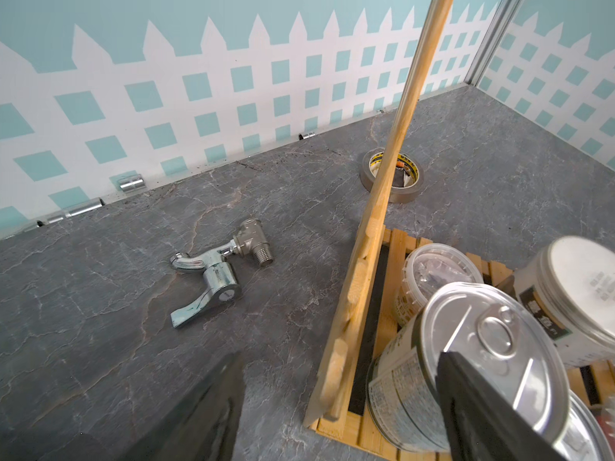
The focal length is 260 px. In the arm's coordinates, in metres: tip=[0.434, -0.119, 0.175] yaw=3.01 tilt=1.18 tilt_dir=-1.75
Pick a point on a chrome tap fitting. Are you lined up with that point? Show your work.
Chrome tap fitting: pixel (216, 272)
Where the gripper would land, going straight down: (315, 416)
Gap right in the picture ~ -0.104 m
Gap up in the picture ~ 0.105 m
Picture right, in the arm's axes = (cos(yaw), sin(yaw)) = (cos(3.01), sin(3.01)) = (-0.991, 0.131)
Picture up, in the arm's axes = (-sin(yaw), cos(yaw)) = (-0.131, -0.991)
Move = gap right * picture right + gap up * picture up = -0.104 * (-0.991, 0.131) + 0.105 * (-0.131, -0.991) = (0.089, -0.118) m
Target = tip + move = (0.434, -0.119) + (0.089, -0.118) = (0.523, -0.237) m
Distance to move = sqrt(0.089**2 + (-0.118)**2) = 0.148 m
Lined up (within 0.02 m)? 0.148 >= 0.02, so no
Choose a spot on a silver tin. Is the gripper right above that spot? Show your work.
Silver tin: pixel (484, 343)
Where the gripper would land, going straight down: (315, 416)
Gap right in the picture ~ 0.080 m
Gap up in the picture ~ 0.019 m
Picture right, in the arm's axes = (cos(yaw), sin(yaw)) = (cos(3.01), sin(3.01)) = (-0.991, 0.131)
Picture up, in the arm's axes = (-sin(yaw), cos(yaw)) = (-0.131, -0.991)
Move = gap right * picture right + gap up * picture up = 0.080 * (-0.991, 0.131) + 0.019 * (-0.131, -0.991) = (-0.082, -0.008) m
Target = tip + move = (0.434, -0.119) + (-0.082, -0.008) = (0.352, -0.127) m
Distance to move = sqrt((-0.082)**2 + (-0.008)**2) = 0.082 m
Lined up (within 0.02 m)? 0.082 >= 0.02, so no
